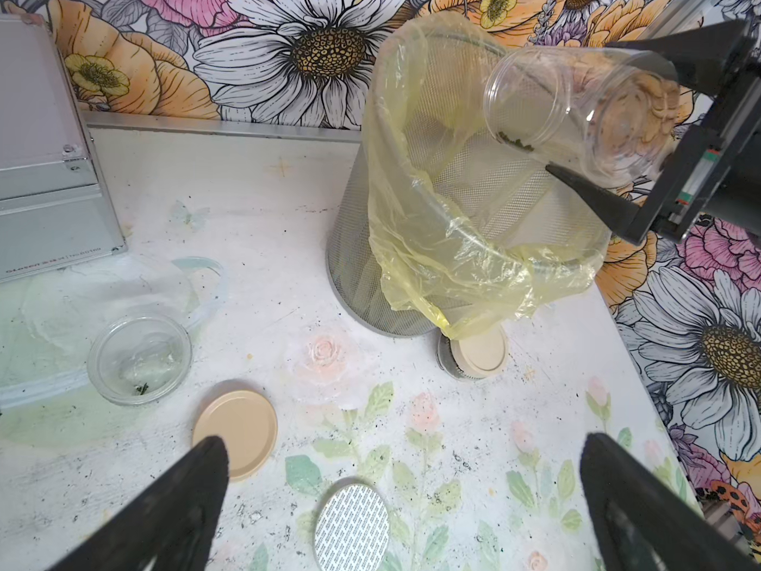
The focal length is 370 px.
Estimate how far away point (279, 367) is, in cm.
43.1
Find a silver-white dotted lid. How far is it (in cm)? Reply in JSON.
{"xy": [350, 541], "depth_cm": 37.9}
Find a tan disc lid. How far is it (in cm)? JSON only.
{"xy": [238, 419], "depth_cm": 38.3}
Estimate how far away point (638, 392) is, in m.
0.658
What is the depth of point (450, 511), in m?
0.440
